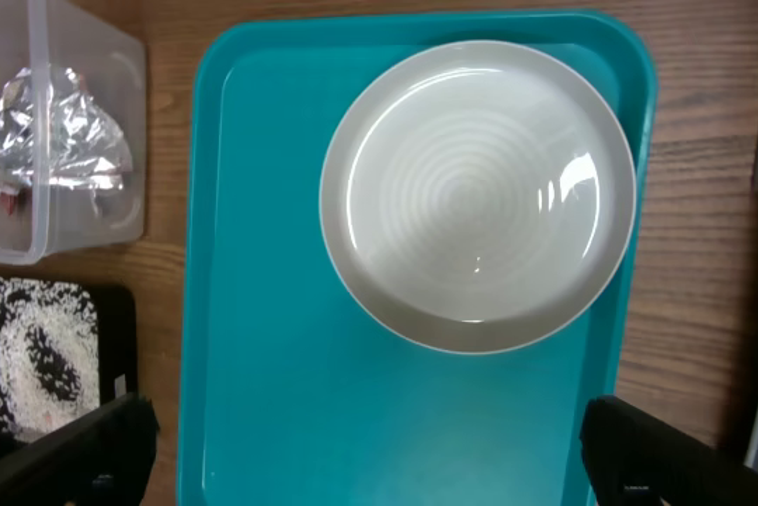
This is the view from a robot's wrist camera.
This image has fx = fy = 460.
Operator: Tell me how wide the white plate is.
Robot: About 18.8 centimetres across.
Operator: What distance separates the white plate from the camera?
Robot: Approximately 28.8 centimetres.
